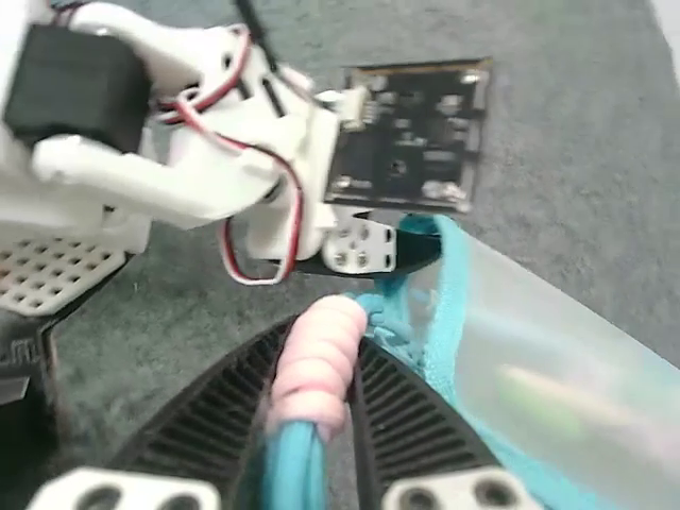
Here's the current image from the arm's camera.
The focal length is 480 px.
> Is the separation between the spot at (609, 223) and the camera under 0.3 metres?
no
> When you look at this picture and think about how far things are from the camera, which would you say is nearer, the spot at (252, 384) or the spot at (77, 493)?
the spot at (77, 493)
> The spot at (276, 251) is how far from the camera?
0.189 metres
> Say the depth of the spot at (213, 475).
0.078 metres
> quick q: the spot at (44, 109) under 0.3 metres from the cam?
yes
